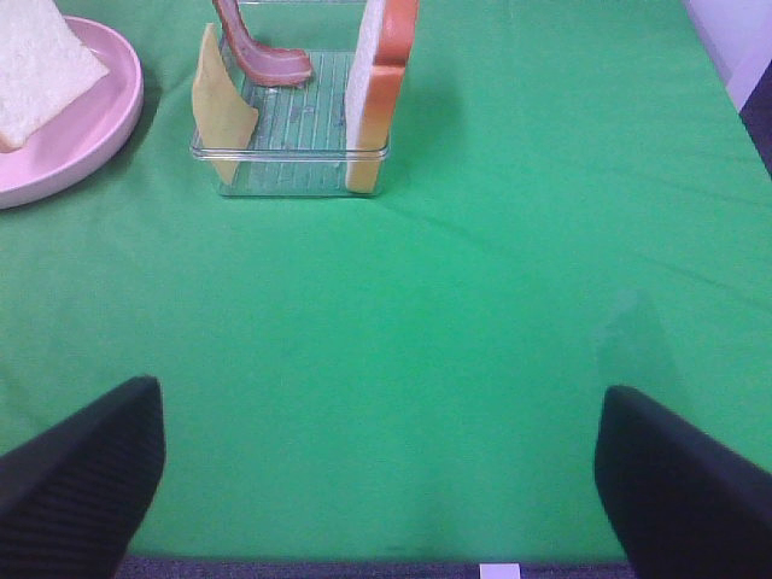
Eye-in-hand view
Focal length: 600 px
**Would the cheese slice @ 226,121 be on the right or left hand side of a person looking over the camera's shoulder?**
left

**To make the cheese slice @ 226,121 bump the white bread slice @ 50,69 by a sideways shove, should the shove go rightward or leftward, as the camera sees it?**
leftward

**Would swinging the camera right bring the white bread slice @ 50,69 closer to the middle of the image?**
no

